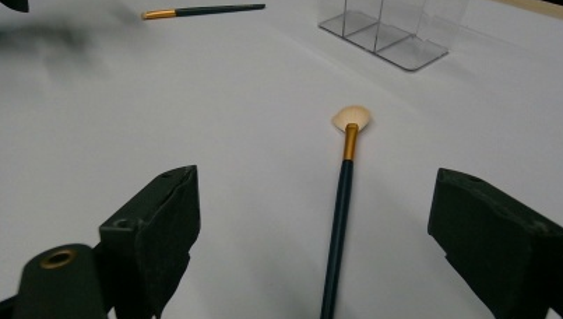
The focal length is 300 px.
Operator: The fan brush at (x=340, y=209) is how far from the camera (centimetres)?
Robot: It's roughly 16.8 centimetres from the lens.
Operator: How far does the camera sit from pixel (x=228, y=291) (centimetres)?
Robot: I'd say 14.8 centimetres.
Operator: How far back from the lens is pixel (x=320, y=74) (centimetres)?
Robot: Looks like 26.6 centimetres.
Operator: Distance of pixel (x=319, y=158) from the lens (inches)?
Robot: Estimated at 7.9 inches.
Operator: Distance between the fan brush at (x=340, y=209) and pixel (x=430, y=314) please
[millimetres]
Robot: I'd say 64 millimetres.
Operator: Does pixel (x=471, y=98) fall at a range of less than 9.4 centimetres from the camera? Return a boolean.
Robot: false
